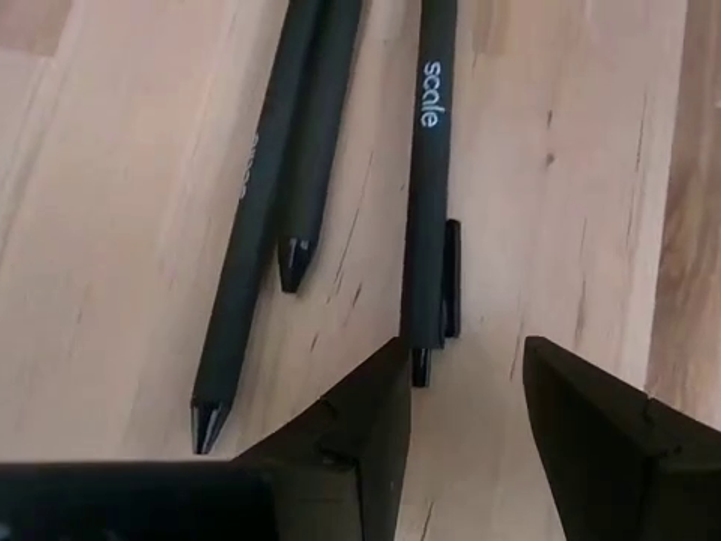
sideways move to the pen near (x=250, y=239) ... 6 cm to the left.
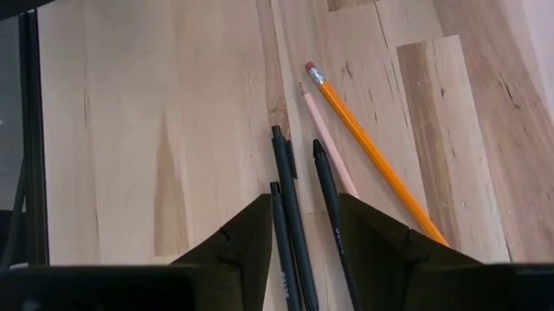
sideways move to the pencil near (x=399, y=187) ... 7 cm to the right.
